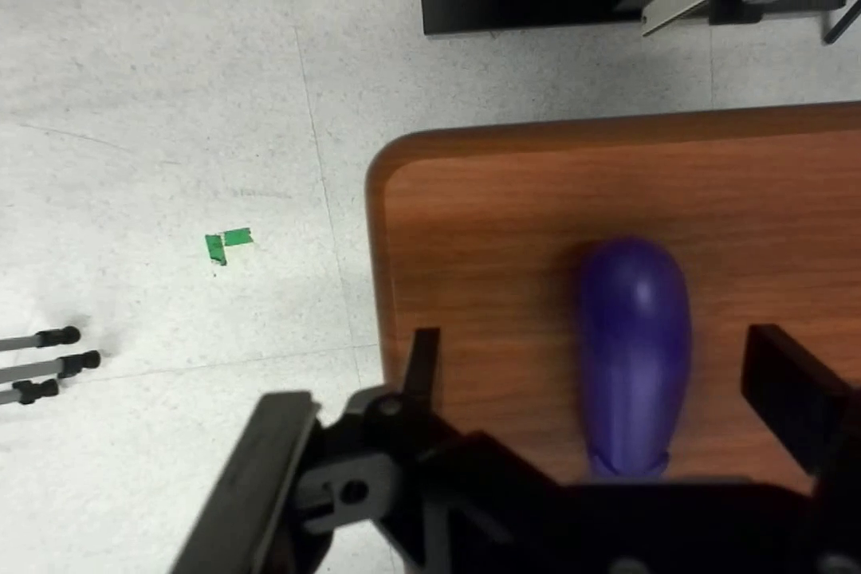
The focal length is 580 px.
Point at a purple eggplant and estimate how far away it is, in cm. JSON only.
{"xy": [635, 301], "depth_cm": 16.2}
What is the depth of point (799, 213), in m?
0.174
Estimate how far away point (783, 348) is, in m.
0.145
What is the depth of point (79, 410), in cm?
101.2
